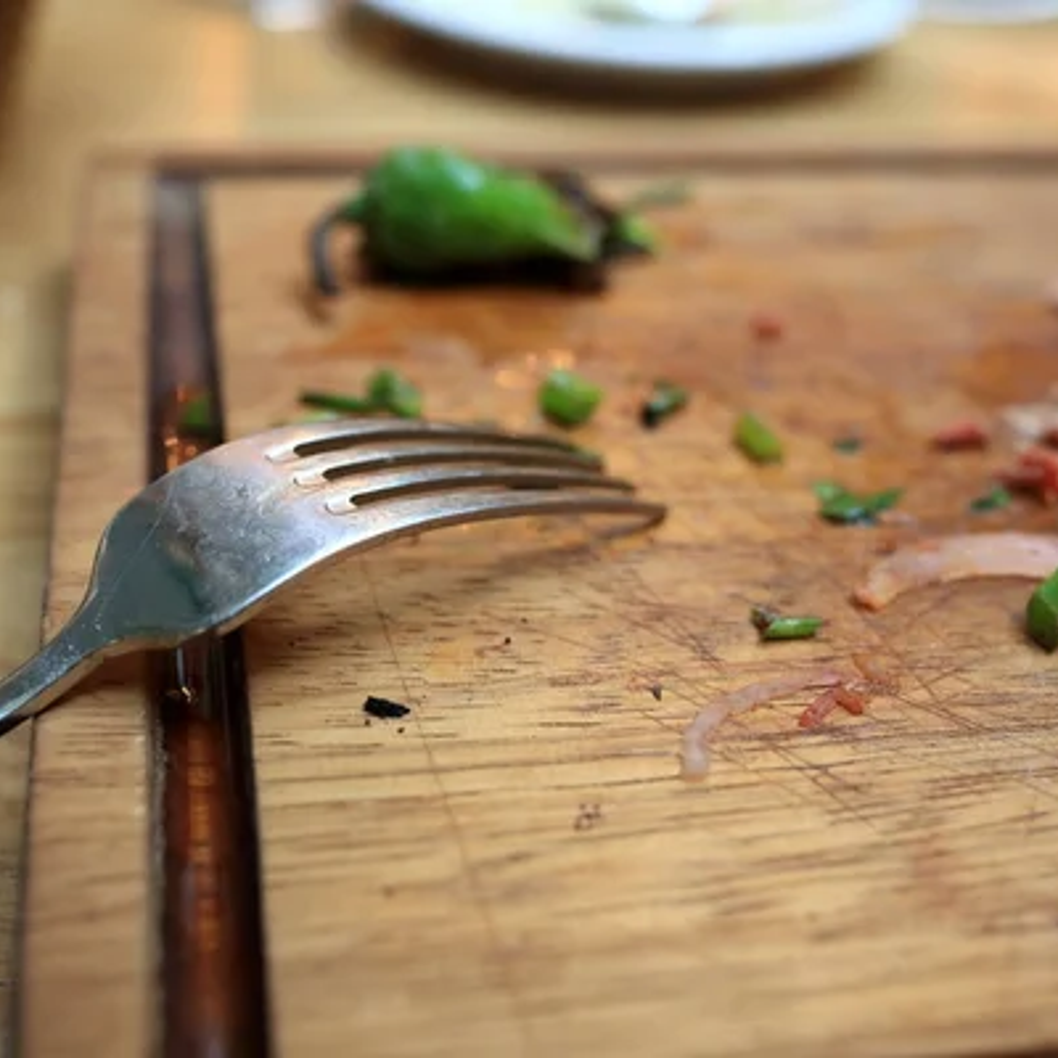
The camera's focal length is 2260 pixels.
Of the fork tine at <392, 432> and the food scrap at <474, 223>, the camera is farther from the food scrap.
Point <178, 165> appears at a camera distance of 43.1 centimeters.
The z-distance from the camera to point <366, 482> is 31.8 centimeters.
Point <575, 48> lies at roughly 50.9 centimeters from the camera.
